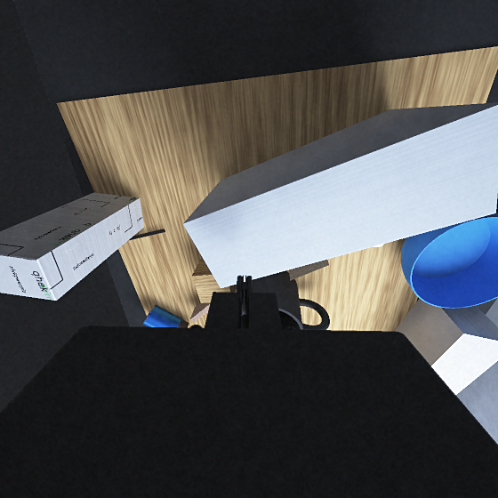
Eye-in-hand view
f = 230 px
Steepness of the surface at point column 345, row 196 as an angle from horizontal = 0°
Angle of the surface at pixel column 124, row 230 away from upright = 0°
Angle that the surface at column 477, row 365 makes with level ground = 0°
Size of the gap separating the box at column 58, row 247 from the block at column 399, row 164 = 0.104 metres
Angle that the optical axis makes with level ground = 60°
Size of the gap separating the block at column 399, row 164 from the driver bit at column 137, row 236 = 0.097 metres
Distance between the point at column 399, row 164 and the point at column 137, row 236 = 0.293 metres
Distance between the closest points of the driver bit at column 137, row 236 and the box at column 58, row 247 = 0.008 metres
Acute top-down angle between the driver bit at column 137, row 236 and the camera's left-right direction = 16°
